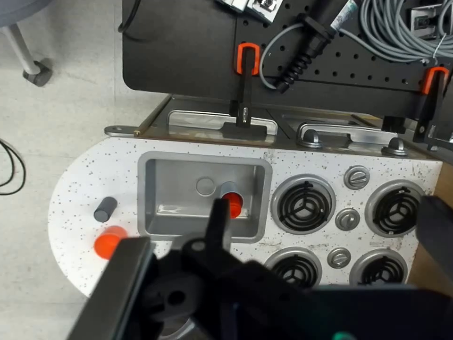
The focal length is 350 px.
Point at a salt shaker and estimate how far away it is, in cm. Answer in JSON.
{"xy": [105, 209], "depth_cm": 60.1}
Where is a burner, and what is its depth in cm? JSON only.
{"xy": [303, 204], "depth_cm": 71.3}
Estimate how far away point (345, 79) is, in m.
0.558
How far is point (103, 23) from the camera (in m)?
1.034
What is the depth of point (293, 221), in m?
0.723
